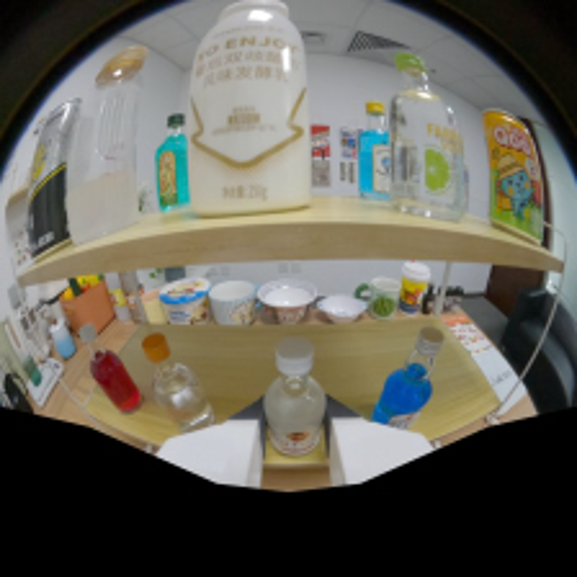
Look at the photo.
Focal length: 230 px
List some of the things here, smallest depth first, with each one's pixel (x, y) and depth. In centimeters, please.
blue liquid bottle: [405, 392]; 12.8 cm
red liquid bottle: [109, 372]; 13.9 cm
blue liquid bottle: [374, 158]; 14.9 cm
blue liquid bottle: [171, 158]; 15.2 cm
white patterned cup: [233, 302]; 51.2 cm
white yogurt bottle: [416, 274]; 52.7 cm
green handled glass mug: [382, 294]; 54.8 cm
white bowl: [289, 300]; 57.2 cm
white bowl: [341, 307]; 58.6 cm

